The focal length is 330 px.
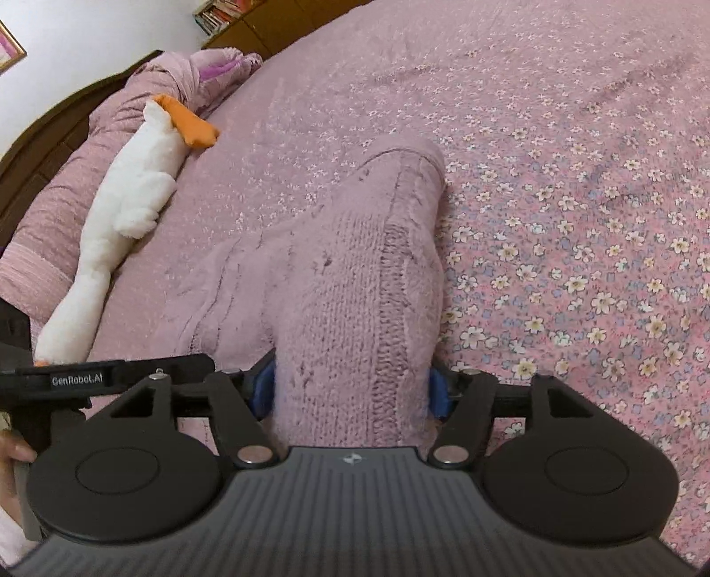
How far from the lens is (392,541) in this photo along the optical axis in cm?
3.6

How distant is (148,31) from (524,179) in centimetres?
260.0

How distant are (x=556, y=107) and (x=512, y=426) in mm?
255

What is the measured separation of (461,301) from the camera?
184 millimetres

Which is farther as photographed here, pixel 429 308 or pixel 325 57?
pixel 325 57

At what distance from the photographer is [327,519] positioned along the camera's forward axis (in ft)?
0.134

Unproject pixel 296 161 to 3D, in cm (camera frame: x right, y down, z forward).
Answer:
(-7.6, -15.2, 41.1)

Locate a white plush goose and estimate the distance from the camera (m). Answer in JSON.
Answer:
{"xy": [124, 209], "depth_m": 0.641}

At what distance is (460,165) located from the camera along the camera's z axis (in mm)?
242

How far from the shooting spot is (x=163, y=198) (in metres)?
0.691

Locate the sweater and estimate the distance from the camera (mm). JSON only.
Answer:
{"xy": [356, 275], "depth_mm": 124}

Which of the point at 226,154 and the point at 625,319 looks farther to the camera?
the point at 226,154

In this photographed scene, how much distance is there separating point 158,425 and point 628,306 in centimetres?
19.9

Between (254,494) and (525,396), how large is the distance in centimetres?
7.3

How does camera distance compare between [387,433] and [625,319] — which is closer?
[387,433]

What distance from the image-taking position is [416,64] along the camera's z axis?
0.398 meters

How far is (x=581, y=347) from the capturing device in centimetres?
13.4

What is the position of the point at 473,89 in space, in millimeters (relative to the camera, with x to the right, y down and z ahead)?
(124, -196, 289)

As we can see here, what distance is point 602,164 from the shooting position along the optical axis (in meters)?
0.173

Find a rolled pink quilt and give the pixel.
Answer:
(67,176)
